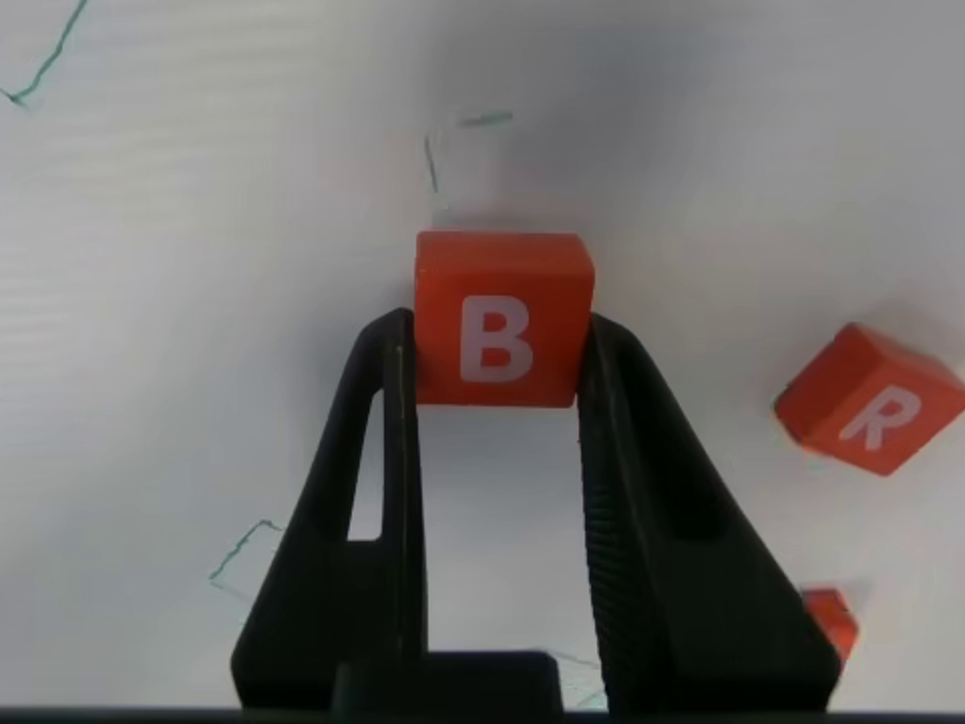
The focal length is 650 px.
camera to the block at x=503, y=282 distance pls -> 11 centimetres
How far should the jaws open to grab the block at x=503, y=282? -> 3 centimetres
